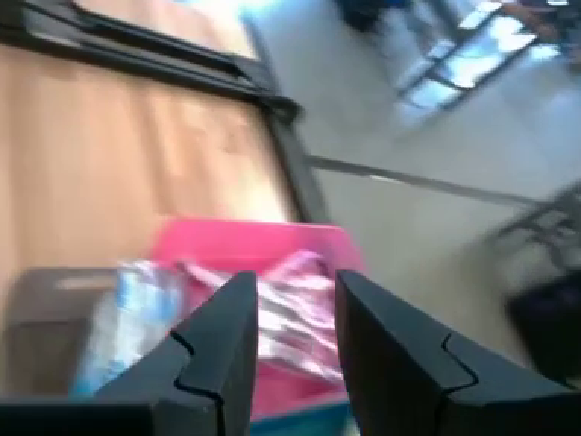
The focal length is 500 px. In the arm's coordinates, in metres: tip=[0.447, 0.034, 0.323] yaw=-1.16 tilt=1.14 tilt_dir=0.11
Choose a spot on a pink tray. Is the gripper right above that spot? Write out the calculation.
Pink tray: at (231, 246)
Going straight down, the gripper lands: below the picture
Error right in the picture: about 0.139 m
Error up in the picture: about 0.249 m
Picture right, in the arm's axes = (cos(yaw), sin(yaw)) = (cos(-1.16), sin(-1.16)) = (0.399, -0.917)
Picture up, in the arm's axes = (-sin(yaw), cos(yaw)) = (0.917, 0.399)
Move = error right * picture right + error up * picture up = 0.139 * (0.399, -0.917) + 0.249 * (0.917, 0.399) = (0.284, -0.028) m
Goal = tip + move = (0.447, 0.034) + (0.284, -0.028) = (0.731, 0.006) m
Length of the move = sqrt(0.284^2 + (-0.028)^2) = 0.285 m
Lined up (within 0.02 m)? 0.285 >= 0.02, so no
